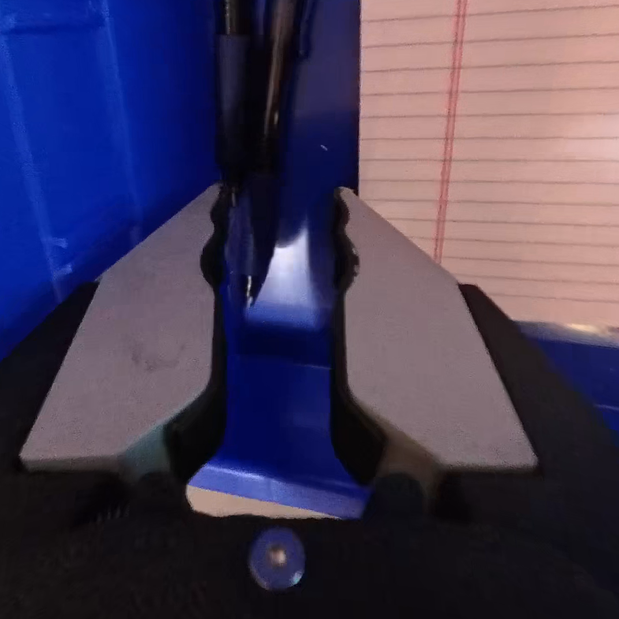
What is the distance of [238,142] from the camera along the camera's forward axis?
0.13 m

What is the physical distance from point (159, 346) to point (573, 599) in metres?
0.06

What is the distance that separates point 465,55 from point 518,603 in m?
0.12

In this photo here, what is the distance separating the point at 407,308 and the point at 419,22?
0.08m

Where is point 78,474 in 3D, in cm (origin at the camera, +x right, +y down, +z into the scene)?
(-3.1, 2.1, 6.4)

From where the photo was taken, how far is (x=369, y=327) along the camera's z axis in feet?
0.28

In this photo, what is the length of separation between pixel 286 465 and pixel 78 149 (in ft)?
0.38

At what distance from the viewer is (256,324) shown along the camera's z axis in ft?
0.62

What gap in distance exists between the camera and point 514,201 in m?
0.14

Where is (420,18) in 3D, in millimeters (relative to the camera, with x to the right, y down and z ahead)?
(30, -78, 115)

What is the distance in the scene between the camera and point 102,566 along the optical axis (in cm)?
5.3

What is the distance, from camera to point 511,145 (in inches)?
5.13

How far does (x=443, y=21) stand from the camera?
0.377 feet

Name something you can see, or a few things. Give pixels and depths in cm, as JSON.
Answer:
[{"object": "lined notepad", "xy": [598, 39], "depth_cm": 11.2}]

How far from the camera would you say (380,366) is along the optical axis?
0.08 m
